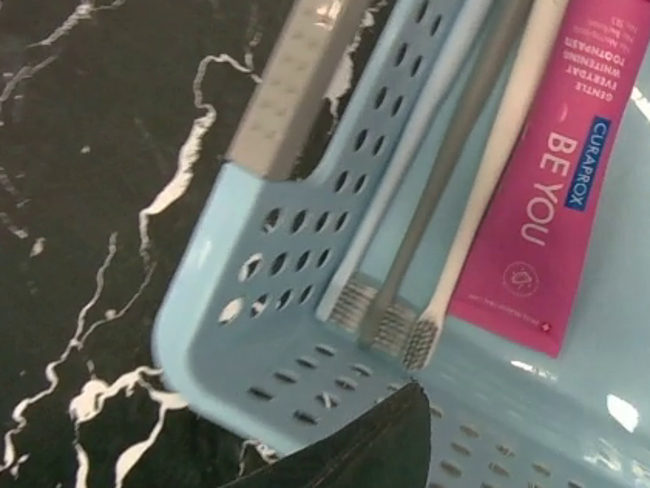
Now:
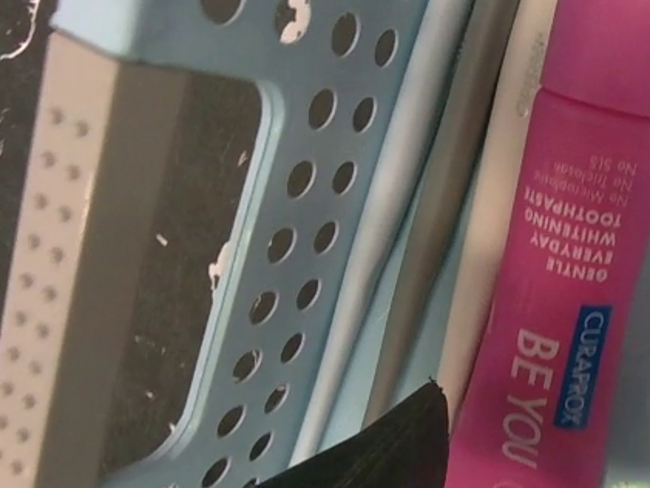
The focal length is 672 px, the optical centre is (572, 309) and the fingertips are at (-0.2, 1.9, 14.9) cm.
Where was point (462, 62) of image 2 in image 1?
out of view
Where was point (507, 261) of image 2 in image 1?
[545, 88]
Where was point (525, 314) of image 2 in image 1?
[556, 121]
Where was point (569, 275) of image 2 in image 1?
[589, 94]
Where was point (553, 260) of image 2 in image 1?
[580, 83]
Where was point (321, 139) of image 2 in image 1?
out of view
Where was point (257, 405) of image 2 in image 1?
[352, 179]
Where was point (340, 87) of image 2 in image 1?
out of view
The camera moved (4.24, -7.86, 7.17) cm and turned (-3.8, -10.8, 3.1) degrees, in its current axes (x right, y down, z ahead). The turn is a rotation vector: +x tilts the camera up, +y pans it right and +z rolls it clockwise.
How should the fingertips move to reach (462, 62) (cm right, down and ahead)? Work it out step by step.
Match in image 1: out of view, so can't triangulate
Depth ≈ 14.7 cm
Right of the camera = (x − centre x) × depth / focal length = (462 − 572) × 14.7 / 672 = -2.4 cm
Down from the camera = (y − centre y) × depth / focal length = (62 − 309) × 14.7 / 672 = -5.4 cm
Offset = (right, down, depth) − fingertips = (-2.4, -5.4, 14.7) − (-0.2, 1.9, 14.9) = (-2.2, -7.3, -0.2) cm
Would closing now pinch that exact spot? no
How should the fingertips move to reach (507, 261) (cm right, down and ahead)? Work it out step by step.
Match in image 1: (545, 88)
Lens distortion: small
With the camera's turn undone = (545, 88) rotated by (3.8, 10.8, -3.1) degrees = (660, 34)
Parallax in y = 34 − 261 = -227 px
Pixels from centre = 34 − 309 = -275 px
Depth = (focal length × move down − pixels from centre × move ahead) / parallax = (672 × (-7.86) − (-275) × 7.17) / (-227) = (-5281.92 − (-1971.75)) / (-227) = -3310.17 / (-227) = 14.6 cm
Right of the camera = (x − centre x) × depth / focal length = (507 − 572) × 14.6 / 672 = -1.4 cm
Down from the camera = (y − centre y) × depth / focal length = (261 − 309) × 14.6 / 672 = -1.0 cm
Offset = (right, down, depth) − fingertips = (-1.4, -1.0, 14.6) − (-0.2, 1.9, 14.9) = (-1.2, -2.9, -0.3) cm
Would closing now pinch that exact spot? no
